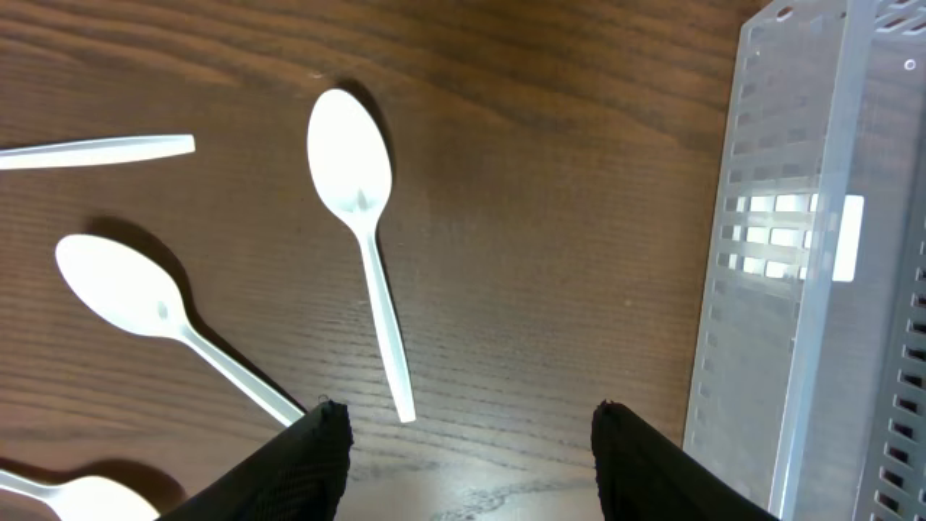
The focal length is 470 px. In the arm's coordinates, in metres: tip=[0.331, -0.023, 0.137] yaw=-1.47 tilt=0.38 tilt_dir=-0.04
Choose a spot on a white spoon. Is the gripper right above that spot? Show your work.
White spoon: at (349, 157)
Going straight down, the gripper lands at: (449, 303)
Error right in the image ≈ -0.048 m
Error up in the image ≈ 0.072 m
Image right, in the arm's axes = (cos(yaw), sin(yaw)) = (cos(-1.47), sin(-1.47)) = (0.101, -0.995)
Image up, in the arm's axes = (-sin(yaw), cos(yaw)) = (0.995, 0.101)
Move = error right × image right + error up × image up = -0.048 × (0.101, -0.995) + 0.072 × (0.995, 0.101) = (0.067, 0.055) m
Target = tip + move = (0.331, -0.023) + (0.067, 0.055) = (0.398, 0.032) m
Distance to move = √(0.067² + 0.055²) = 0.087 m
Lined up (within 0.02 m)? 0.087 ≥ 0.02, so no
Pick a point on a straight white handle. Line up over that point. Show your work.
Straight white handle: at (110, 151)
Going straight down, the gripper lands at: (449, 303)
Error right in the image ≈ -0.165 m
Error up in the image ≈ 0.074 m
Image right, in the arm's axes = (cos(yaw), sin(yaw)) = (cos(-1.47), sin(-1.47)) = (0.101, -0.995)
Image up, in the arm's axes = (-sin(yaw), cos(yaw)) = (0.995, 0.101)
Move = error right × image right + error up × image up = -0.165 × (0.101, -0.995) + 0.074 × (0.995, 0.101) = (0.057, 0.172) m
Target = tip + move = (0.331, -0.023) + (0.057, 0.172) = (0.388, 0.149) m
Distance to move = √(0.057² + 0.172²) = 0.181 m
Already lined up (within 0.02 m)? 0.181 ≥ 0.02, so no
